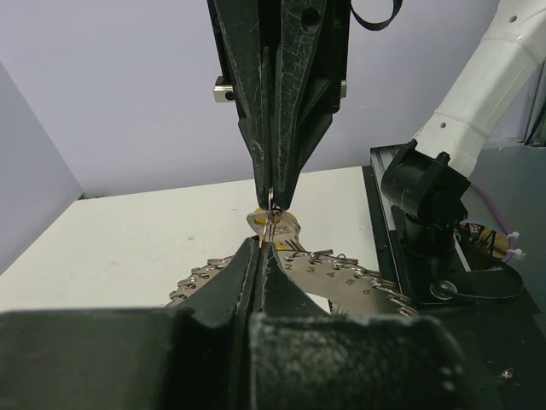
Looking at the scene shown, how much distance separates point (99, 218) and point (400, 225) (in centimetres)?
62.7

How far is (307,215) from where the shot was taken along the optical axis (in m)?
0.60

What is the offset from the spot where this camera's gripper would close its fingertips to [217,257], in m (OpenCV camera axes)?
(-0.085, 0.063, 0.407)

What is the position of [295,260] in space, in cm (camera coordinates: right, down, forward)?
(1.1, 2.4, 15.5)

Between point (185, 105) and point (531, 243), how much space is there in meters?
0.65

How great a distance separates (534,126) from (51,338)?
0.78 metres

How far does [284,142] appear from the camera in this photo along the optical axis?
5.79 inches

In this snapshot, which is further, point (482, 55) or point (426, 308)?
point (426, 308)

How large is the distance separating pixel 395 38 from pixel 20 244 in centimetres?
85.1

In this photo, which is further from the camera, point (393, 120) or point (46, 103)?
point (46, 103)

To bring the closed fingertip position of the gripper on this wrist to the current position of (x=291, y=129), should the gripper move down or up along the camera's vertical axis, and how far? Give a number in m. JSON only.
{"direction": "up", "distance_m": 0.052}

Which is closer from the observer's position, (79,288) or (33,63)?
(79,288)

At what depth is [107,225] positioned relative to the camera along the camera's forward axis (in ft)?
2.34

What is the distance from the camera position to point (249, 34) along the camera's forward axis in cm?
14.5

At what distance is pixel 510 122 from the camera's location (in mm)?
632

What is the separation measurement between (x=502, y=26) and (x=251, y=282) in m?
0.41

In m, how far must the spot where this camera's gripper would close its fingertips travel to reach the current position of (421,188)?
0.28

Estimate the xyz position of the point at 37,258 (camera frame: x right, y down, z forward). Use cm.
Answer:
(-47.0, 9.9, 66.6)

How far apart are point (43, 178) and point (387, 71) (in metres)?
0.79

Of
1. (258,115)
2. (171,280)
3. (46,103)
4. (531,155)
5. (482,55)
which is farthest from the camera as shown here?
(46,103)

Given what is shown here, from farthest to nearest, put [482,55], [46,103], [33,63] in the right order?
[46,103] > [33,63] > [482,55]

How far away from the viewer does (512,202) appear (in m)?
0.51

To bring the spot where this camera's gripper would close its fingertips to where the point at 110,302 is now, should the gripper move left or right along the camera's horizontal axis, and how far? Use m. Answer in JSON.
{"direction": "left", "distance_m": 0.247}

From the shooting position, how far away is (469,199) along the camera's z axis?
0.54 meters

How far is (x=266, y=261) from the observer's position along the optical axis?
114 millimetres

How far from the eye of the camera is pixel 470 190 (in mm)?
557

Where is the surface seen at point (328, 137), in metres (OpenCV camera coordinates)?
(0.121, -0.153, 0.716)
